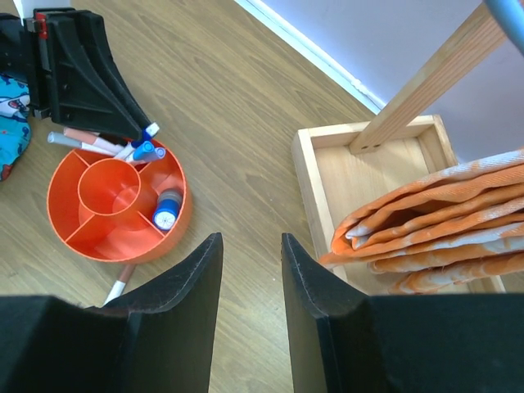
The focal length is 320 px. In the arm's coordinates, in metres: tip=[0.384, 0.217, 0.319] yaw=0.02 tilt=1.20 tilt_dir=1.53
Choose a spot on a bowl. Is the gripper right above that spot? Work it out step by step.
Bowl: at (178, 227)
Where the gripper would land: (226, 284)
Offset right in the image ≈ -0.059 m
Offset up in the image ≈ 0.056 m
Image right, in the arm's axes = (cos(yaw), sin(yaw)) = (cos(0.02), sin(0.02)) = (1.000, 0.020)
Image up, in the arm's axes = (-sin(yaw), cos(yaw)) = (-0.020, 1.000)
Move = offset right × image right + offset up × image up = -0.059 × (1.000, 0.020) + 0.056 × (-0.020, 1.000) = (-0.060, 0.055) m
Target = tip + move = (0.384, 0.217) + (-0.060, 0.055) = (0.324, 0.272) m
Distance to move = √((-0.060)² + 0.055²) = 0.081 m
Lined up (within 0.02 m)? 0.081 ≥ 0.02, so no
